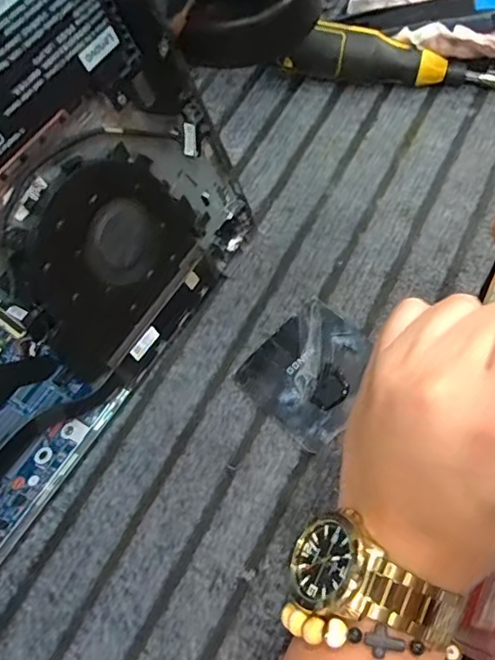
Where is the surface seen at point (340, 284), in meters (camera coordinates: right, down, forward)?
(0.064, -0.030, 0.352)

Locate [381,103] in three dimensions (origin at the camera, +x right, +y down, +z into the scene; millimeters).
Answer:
(109, -180, 427)

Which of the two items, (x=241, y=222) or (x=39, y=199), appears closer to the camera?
(x=39, y=199)

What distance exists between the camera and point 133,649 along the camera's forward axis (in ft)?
0.88

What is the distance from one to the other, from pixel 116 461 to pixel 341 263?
0.635 feet

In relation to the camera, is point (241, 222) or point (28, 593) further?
point (241, 222)

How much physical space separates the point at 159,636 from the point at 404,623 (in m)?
0.14

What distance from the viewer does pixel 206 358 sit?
1.118ft

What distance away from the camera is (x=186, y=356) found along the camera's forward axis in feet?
1.13

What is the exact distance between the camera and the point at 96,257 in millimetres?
276

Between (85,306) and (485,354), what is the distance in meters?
0.20

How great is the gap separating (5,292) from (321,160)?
253mm

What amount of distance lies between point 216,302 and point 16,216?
0.465 feet

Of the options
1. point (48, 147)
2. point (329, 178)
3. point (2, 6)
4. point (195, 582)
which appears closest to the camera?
point (2, 6)

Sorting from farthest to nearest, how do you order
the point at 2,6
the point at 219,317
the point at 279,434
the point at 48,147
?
1. the point at 219,317
2. the point at 279,434
3. the point at 48,147
4. the point at 2,6

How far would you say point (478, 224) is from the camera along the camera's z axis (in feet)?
1.18

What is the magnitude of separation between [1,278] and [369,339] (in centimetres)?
20.3

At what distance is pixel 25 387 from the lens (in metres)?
0.27

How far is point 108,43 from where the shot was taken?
9.67 inches

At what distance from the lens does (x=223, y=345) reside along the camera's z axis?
1.128 feet

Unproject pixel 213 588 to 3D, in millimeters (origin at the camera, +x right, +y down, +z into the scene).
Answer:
(-17, 139, 274)

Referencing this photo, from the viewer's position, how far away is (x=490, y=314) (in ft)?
0.63

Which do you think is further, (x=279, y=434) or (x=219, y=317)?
(x=219, y=317)
